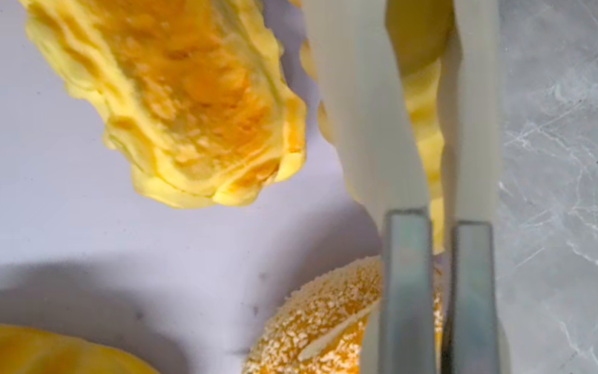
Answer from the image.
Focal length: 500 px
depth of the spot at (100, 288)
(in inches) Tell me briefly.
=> Measured from the camera, the spot at (100, 288) is 8.8 inches away.
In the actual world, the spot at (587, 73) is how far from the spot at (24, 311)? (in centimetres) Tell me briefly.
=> Measured point to point, the spot at (587, 73) and the spot at (24, 311) are 27.0 centimetres apart.
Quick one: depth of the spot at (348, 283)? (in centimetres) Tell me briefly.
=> The spot at (348, 283) sits 18.1 centimetres from the camera.
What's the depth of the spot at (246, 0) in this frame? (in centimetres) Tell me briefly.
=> Relative to the camera, the spot at (246, 0) sits at a depth of 18.5 centimetres.
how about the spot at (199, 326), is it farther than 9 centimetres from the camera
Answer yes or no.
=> yes
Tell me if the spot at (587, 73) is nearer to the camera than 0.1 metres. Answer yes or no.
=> no
